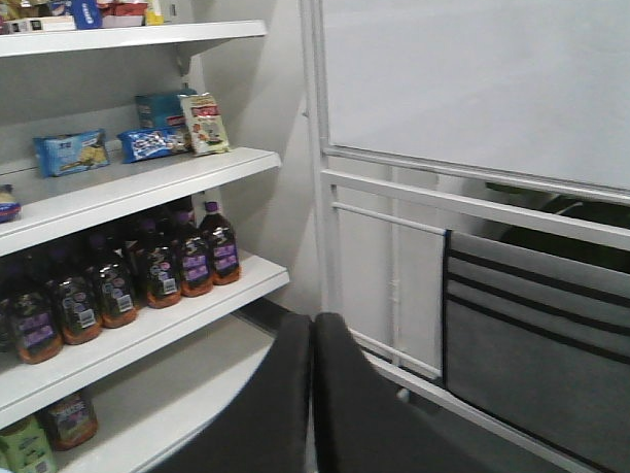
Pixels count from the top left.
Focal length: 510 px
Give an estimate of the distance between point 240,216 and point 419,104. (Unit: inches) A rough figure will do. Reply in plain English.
Estimated: 43 inches.
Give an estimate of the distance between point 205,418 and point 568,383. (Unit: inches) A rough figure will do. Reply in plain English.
Estimated: 32 inches.
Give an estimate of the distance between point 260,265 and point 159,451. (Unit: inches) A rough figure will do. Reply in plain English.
Estimated: 19 inches.
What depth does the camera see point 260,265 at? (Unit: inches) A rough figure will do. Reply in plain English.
Around 53 inches.
